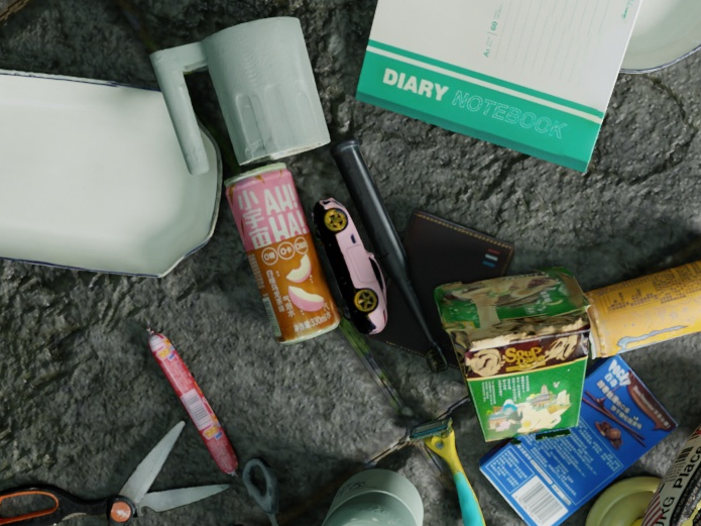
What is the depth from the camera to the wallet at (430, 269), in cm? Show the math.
Opposite edges: (464, 226), (416, 354)
True size parallel to the image plane ≈ 11.9 cm
Size in the image = √((464 - 416)² + (354 - 226)²) = 137 px
Focal length ≈ 930 px
Depth = focal length × true size / size in the image = 930 × 11.9 / 137 = 80.8 cm
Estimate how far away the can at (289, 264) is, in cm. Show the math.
Opposite edges: (253, 169), (311, 339)
True size parallel to the image plane ≈ 15.3 cm
Size in the image = √((311 - 253)² + (339 - 169)²) = 180 px
Depth = focal length × true size / size in the image = 930 × 15.3 / 180 = 79.0 cm
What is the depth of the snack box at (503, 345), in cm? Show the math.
Opposite edges: (510, 275), (510, 438)
True size parallel to the image plane ≈ 13.4 cm
Size in the image = 438 - 275 = 163 px
Depth = focal length × true size / size in the image = 930 × 13.4 / 163 = 76.5 cm
